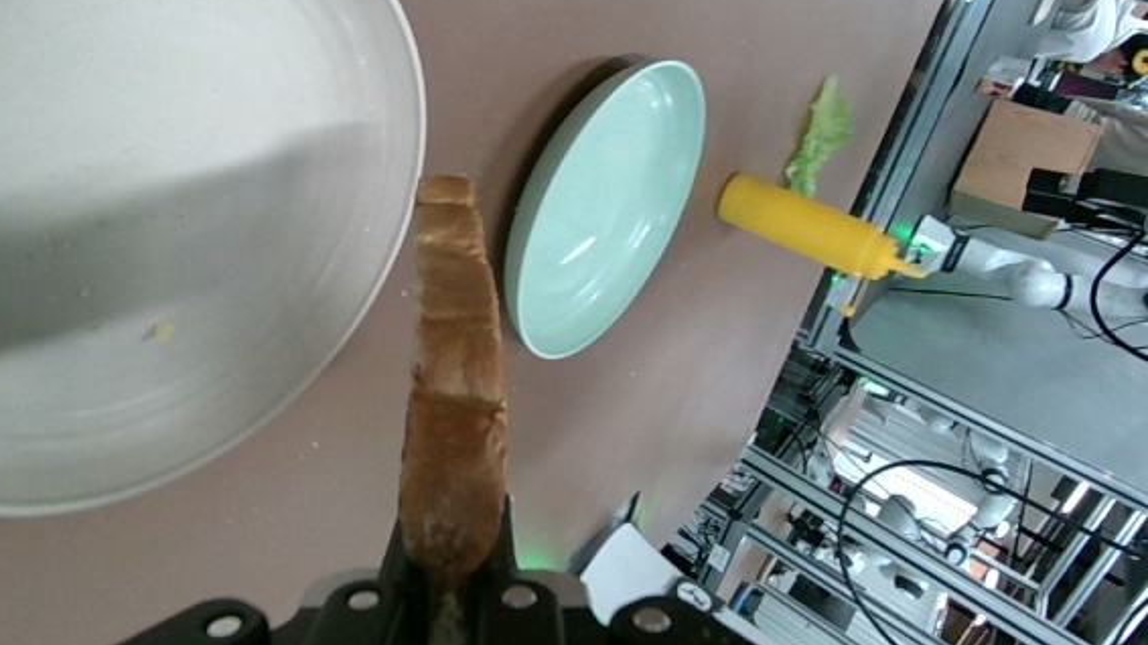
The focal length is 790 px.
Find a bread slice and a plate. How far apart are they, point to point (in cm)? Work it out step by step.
Bread slice: at (455, 428), depth ≈ 13.3 cm
Plate: at (140, 118), depth ≈ 23.6 cm
Offset in the image plane ≈ 12.2 cm
Depth offset = 23.6 − 13.3 = 10.3 cm
Distance = √(offset in the image plane² + depth offset²) = √(12.2² + 10.3²) = 16.0 cm
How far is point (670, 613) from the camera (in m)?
0.111
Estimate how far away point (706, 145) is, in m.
0.656
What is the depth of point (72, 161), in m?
0.225
